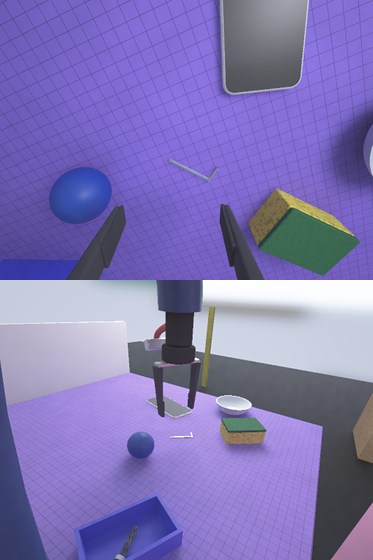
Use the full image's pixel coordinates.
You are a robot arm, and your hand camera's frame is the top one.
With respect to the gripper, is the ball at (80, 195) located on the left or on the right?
Looks like left.
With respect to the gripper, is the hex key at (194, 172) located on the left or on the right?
Looks like right.
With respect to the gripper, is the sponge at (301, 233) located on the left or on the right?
Looks like right.
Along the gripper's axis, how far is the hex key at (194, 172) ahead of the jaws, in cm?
Estimated 7.3 centimeters.
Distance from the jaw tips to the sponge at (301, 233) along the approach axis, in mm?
37 millimeters forward.
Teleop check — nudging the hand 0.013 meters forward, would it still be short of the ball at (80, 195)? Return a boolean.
True
